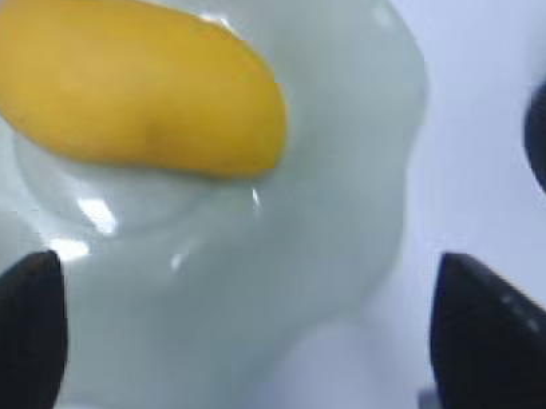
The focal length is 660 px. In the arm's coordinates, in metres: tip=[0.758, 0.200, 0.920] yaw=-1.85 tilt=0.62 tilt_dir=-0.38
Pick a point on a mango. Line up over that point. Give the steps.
Mango: at (130, 99)
Spot straight below the gripper: (213, 304)
Error right in the picture ≈ -0.030 m
Error up in the picture ≈ 0.065 m
Picture right, in the arm's axes = (cos(yaw), sin(yaw)) = (cos(-1.85), sin(-1.85)) = (-0.276, -0.961)
Picture up, in the arm's axes = (-sin(yaw), cos(yaw)) = (0.961, -0.276)
Move = error right × picture right + error up × picture up = -0.030 × (-0.276, -0.961) + 0.065 × (0.961, -0.276) = (0.071, 0.011) m
New position = tip + move = (0.758, 0.200) + (0.071, 0.011) = (0.829, 0.211) m
Distance to move = √(0.071² + 0.011²) = 0.072 m
Lined up before moving (within 0.02 m)? 0.072 ≥ 0.02, so no
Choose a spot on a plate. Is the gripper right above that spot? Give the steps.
Plate: at (367, 94)
Spot straight below the gripper: (213, 304)
Error right in the picture ≈ 0.053 m
Error up in the picture ≈ 0.076 m
Picture right, in the arm's axes = (cos(yaw), sin(yaw)) = (cos(-1.85), sin(-1.85)) = (-0.276, -0.961)
Picture up, in the arm's axes = (-sin(yaw), cos(yaw)) = (0.961, -0.276)
Move = error right × picture right + error up × picture up = 0.053 × (-0.276, -0.961) + 0.076 × (0.961, -0.276) = (0.058, -0.072) m
New position = tip + move = (0.758, 0.200) + (0.058, -0.072) = (0.816, 0.128) m
Distance to move = √(0.058² + (-0.072)²) = 0.092 m
Lined up (within 0.02 m)? 0.092 ≥ 0.02, so no
